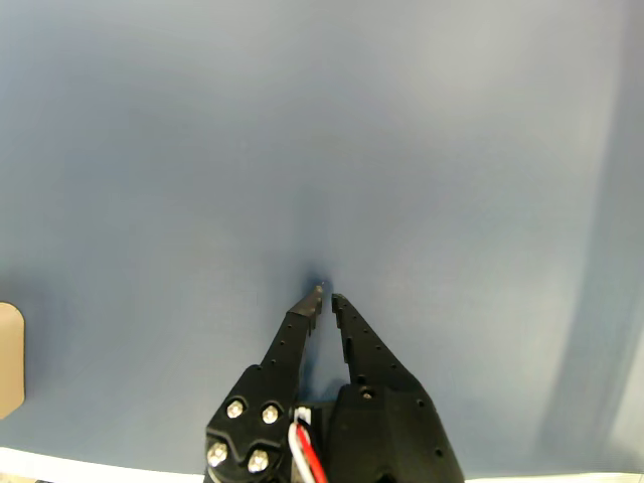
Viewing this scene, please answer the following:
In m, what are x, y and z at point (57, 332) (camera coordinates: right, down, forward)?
(-0.164, 0.058, 0.156)

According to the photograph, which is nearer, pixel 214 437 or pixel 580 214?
pixel 214 437

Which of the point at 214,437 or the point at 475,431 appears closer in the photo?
the point at 214,437

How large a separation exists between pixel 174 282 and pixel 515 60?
27.3 cm

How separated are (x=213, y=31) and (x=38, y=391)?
0.256 meters

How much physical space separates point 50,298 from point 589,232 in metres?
0.367

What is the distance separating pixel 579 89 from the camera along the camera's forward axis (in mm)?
172

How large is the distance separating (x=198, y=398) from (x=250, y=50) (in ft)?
0.743

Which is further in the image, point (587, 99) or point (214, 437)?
point (587, 99)

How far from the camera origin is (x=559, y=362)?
0.577 ft

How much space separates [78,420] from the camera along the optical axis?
6.23 inches

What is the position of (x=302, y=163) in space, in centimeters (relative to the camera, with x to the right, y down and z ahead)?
(-0.8, -5.1, 16.2)

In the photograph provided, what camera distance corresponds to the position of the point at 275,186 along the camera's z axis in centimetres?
16.1

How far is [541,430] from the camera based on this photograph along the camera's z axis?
17.8cm

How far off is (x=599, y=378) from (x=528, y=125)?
0.632ft

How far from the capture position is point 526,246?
0.566 ft

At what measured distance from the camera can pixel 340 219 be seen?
0.540 ft

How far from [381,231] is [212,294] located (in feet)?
0.389

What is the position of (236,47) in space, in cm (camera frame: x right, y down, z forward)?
(-4.9, -12.2, 15.5)

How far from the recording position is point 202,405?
163 millimetres

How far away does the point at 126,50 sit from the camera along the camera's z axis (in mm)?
151
